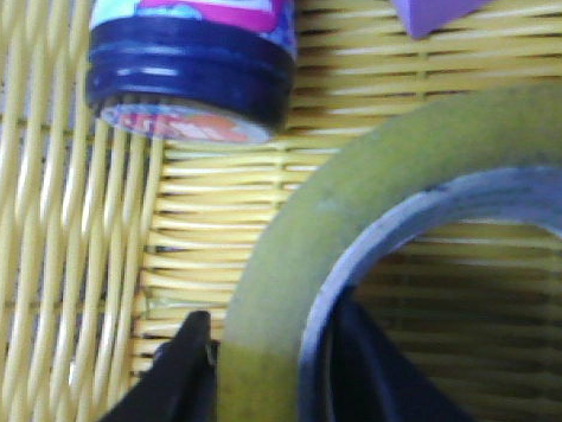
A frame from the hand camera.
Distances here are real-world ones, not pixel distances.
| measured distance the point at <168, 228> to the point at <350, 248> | 7.9 cm |
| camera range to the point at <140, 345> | 16.1 cm |
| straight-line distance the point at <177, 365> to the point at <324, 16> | 11.0 cm |
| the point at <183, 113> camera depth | 12.4 cm |
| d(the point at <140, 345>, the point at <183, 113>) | 7.1 cm |
